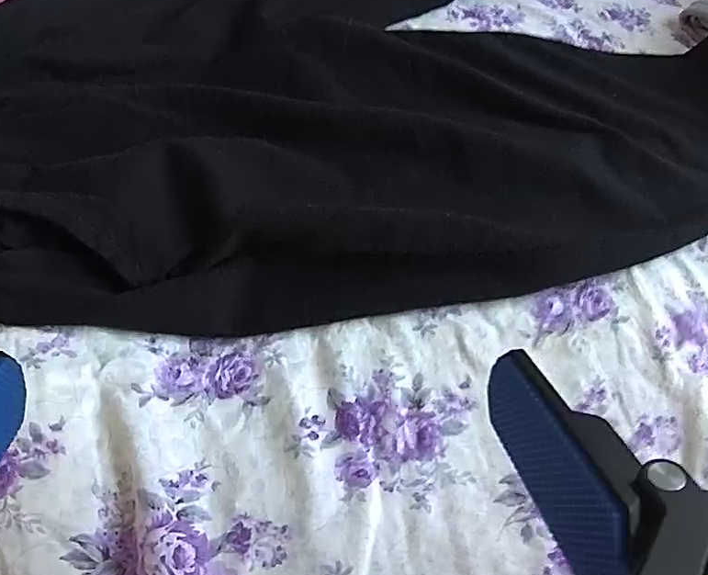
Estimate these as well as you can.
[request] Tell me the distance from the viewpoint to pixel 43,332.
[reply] 0.199 metres
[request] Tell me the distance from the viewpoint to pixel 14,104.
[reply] 0.254 metres
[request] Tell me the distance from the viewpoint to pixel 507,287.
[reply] 0.239 metres
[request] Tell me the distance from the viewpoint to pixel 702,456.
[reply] 0.195 metres
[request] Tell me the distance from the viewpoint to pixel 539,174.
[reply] 0.274 metres
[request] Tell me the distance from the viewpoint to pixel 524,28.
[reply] 0.385 metres
